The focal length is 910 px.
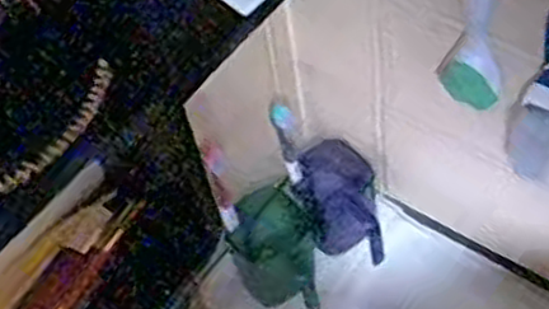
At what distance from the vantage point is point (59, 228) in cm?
67.3

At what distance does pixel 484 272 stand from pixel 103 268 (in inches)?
16.88

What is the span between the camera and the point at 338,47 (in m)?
0.85

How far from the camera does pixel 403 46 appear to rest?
2.576ft

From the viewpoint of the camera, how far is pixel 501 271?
0.93 m

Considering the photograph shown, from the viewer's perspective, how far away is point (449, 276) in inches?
37.43

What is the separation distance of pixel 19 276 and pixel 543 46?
407 mm

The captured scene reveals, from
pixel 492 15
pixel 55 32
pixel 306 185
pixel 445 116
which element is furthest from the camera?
pixel 306 185

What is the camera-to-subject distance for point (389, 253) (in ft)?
3.19

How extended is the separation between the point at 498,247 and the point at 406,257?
0.10 meters

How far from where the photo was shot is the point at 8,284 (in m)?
0.66

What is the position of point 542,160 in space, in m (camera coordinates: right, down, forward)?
(0.215, 0.005, 0.718)

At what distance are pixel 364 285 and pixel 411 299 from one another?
52 mm

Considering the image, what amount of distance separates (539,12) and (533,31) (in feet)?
0.07

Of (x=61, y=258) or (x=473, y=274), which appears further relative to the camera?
(x=473, y=274)

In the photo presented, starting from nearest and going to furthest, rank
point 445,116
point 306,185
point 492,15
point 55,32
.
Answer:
point 55,32 < point 492,15 < point 445,116 < point 306,185

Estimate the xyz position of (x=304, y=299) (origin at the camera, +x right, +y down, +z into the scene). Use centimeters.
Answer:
(3.0, 14.4, 91.7)

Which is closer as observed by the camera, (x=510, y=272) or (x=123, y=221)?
(x=123, y=221)

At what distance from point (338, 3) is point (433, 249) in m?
0.31

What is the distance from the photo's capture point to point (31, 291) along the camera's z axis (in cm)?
66.2

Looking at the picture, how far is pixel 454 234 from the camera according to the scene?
948 mm

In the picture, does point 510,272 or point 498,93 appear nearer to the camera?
point 498,93

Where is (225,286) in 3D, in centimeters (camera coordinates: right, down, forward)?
(-4.9, 13.6, 95.5)
